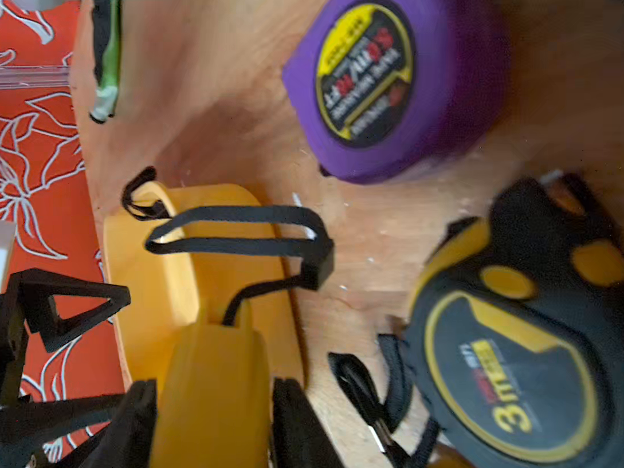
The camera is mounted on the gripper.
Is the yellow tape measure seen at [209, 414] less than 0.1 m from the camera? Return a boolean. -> True
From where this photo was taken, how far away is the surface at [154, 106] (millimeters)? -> 366 mm
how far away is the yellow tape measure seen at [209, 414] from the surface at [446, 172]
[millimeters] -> 114 mm
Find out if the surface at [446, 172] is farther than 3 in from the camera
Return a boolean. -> True
